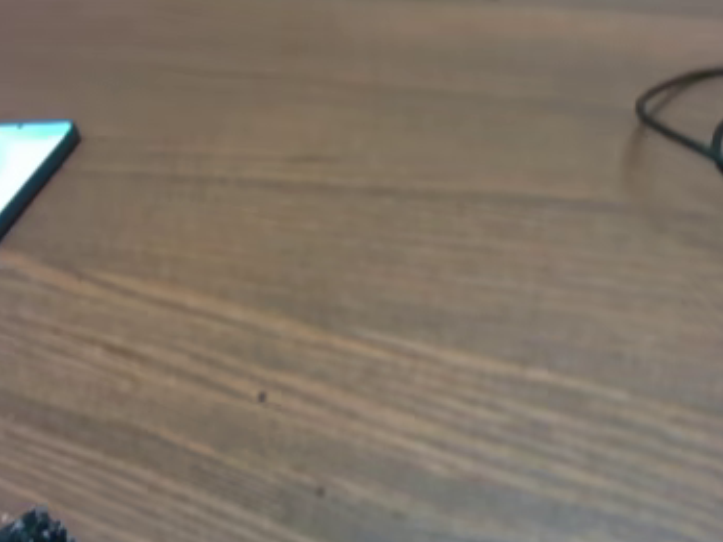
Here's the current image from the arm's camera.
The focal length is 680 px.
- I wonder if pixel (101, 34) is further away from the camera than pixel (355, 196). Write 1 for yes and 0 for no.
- 1
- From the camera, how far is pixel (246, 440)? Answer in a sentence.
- It's 24.4 cm away.
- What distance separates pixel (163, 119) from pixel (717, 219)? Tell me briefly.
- Close to 33.2 cm.
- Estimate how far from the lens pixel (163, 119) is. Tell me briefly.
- 44.7 cm or so.
